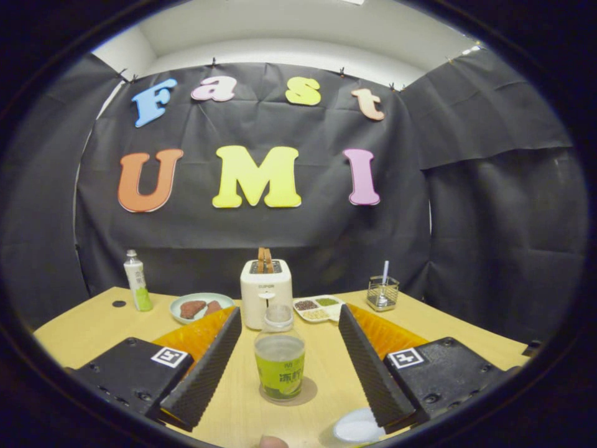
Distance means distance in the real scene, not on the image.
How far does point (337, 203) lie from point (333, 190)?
60 mm

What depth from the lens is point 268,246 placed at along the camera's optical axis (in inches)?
27.23

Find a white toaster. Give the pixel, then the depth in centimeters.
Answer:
(265, 289), 40.9 centimeters

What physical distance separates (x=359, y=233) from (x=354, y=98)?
32.81 inches

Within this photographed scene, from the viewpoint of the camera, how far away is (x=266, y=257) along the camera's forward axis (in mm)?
512

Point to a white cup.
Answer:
(356, 428)

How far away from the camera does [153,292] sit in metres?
0.56

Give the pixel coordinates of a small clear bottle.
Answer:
[279,360]

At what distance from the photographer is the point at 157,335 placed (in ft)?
0.97

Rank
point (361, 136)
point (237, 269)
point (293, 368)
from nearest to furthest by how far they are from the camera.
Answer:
point (293, 368), point (237, 269), point (361, 136)

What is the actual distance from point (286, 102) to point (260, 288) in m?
0.87

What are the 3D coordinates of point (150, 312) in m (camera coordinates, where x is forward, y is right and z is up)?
(0.398, -0.425, -0.288)

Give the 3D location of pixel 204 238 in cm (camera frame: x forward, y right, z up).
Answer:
(63.4, -32.0, -5.4)

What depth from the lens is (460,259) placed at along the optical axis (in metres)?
0.70

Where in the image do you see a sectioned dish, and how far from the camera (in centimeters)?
(319,307), 52.5 centimeters

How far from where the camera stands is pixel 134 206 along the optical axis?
0.56 metres

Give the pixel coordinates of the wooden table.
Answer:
(90, 330)

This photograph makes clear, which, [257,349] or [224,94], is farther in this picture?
[224,94]

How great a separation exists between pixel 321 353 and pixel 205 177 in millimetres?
705

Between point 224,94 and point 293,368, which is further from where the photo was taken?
point 224,94

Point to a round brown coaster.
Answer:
[309,392]

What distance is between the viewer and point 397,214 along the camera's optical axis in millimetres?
850

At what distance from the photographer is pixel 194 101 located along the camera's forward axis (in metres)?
0.64
